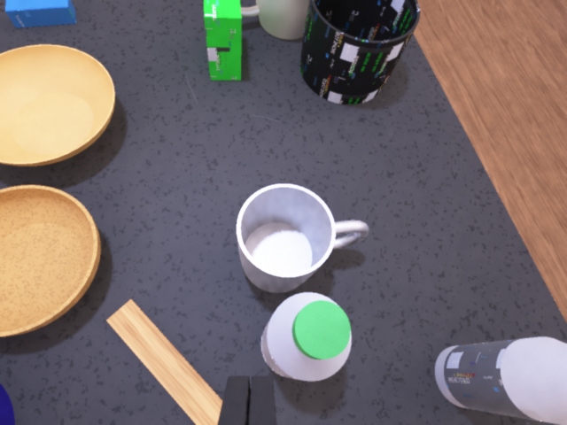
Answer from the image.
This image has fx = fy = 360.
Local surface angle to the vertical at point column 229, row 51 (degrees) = 0
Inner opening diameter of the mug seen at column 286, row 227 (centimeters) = 6.8
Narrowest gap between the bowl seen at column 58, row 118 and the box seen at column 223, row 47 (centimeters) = 9.7
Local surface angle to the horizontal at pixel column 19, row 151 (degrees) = 36
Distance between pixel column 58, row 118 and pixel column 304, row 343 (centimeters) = 33.1
